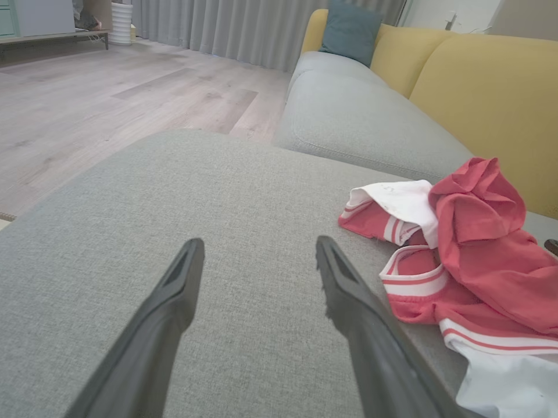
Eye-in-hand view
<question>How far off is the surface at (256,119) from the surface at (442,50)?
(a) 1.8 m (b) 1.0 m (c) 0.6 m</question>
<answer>b</answer>
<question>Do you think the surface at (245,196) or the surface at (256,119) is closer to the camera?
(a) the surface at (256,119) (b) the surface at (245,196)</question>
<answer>b</answer>
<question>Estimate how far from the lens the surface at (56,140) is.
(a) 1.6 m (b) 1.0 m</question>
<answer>b</answer>
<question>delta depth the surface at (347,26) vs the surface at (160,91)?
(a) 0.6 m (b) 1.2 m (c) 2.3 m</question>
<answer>a</answer>
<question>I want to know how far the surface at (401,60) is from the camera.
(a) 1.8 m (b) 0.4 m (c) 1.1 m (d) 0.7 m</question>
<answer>a</answer>
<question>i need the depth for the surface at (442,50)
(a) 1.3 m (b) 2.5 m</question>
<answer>a</answer>
